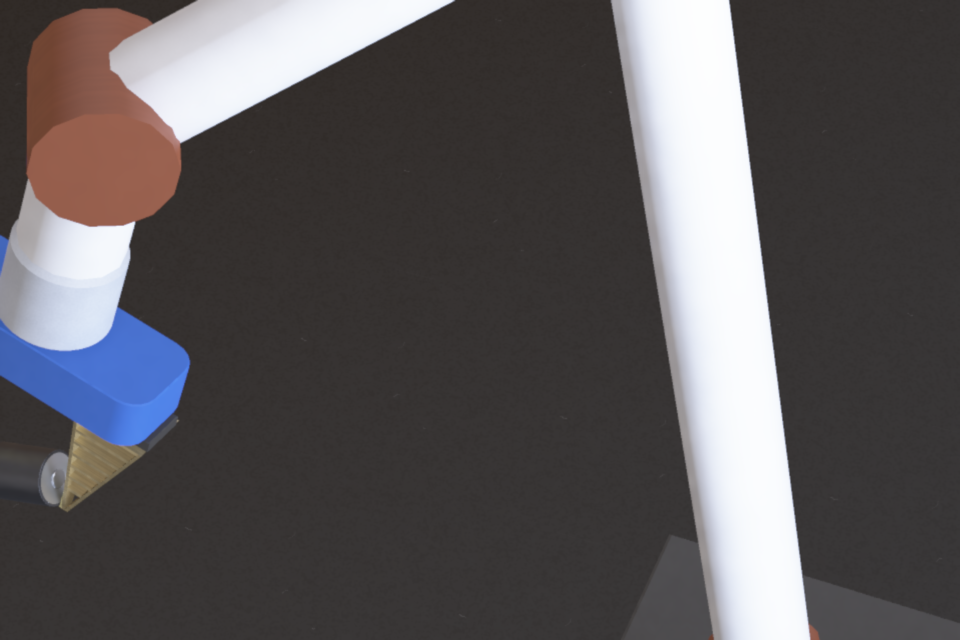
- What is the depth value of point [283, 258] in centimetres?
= 314
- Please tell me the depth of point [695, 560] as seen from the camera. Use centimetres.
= 186
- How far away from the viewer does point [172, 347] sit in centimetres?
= 140
